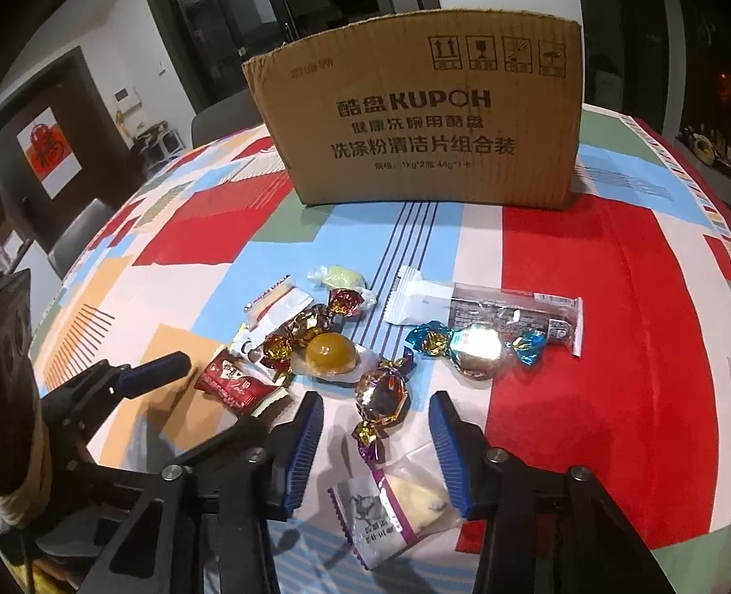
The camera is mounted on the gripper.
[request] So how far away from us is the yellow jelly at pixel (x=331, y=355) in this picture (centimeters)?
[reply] Maybe 14.5 cm.
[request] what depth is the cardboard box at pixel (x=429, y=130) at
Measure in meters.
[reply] Depth: 0.177 m.
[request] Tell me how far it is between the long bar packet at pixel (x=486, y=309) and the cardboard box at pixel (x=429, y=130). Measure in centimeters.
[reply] It's about 12.7 cm.
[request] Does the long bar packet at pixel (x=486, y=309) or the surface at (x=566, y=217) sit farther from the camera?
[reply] The surface at (x=566, y=217) is deeper.
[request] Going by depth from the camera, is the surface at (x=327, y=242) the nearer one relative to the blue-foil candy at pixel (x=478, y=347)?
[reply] Nope.
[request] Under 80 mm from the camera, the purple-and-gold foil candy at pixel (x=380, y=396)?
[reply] Nope.
